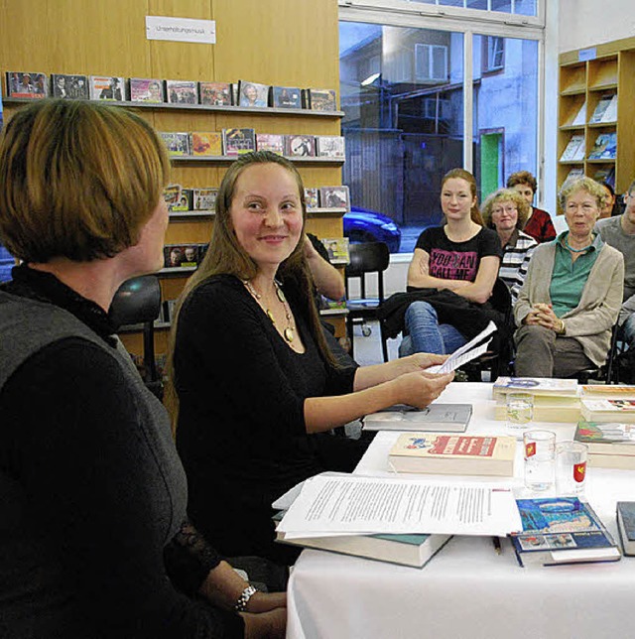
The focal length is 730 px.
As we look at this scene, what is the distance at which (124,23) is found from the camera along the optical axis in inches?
190

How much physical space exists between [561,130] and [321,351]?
698cm

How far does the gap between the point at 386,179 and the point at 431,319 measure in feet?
14.8

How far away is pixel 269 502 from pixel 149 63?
406 centimetres

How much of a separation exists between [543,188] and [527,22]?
1.85 metres

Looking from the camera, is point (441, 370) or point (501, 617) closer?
point (501, 617)

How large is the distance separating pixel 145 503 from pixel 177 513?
0.13 metres

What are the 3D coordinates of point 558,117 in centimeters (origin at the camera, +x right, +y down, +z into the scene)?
(267, -224, 812)

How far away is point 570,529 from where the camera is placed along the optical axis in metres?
1.08

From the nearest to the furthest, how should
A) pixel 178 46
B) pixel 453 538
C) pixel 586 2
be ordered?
1. pixel 453 538
2. pixel 178 46
3. pixel 586 2

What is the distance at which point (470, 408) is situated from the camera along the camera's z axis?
1798 millimetres

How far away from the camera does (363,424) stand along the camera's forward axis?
1.74 metres

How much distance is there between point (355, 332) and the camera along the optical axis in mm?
7348

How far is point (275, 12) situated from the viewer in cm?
528

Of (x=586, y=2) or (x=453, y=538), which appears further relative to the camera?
(x=586, y=2)

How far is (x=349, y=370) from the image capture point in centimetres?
208

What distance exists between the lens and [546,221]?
5.46 m

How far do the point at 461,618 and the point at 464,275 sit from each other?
10.4ft

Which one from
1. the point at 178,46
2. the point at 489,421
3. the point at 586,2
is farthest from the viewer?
the point at 586,2

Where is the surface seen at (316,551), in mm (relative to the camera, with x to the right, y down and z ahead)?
(-2, 346, 1093)

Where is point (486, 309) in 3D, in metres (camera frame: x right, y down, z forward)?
(0.90, -0.06, 3.87)

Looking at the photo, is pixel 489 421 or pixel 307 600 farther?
pixel 489 421

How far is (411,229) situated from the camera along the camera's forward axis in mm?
8172
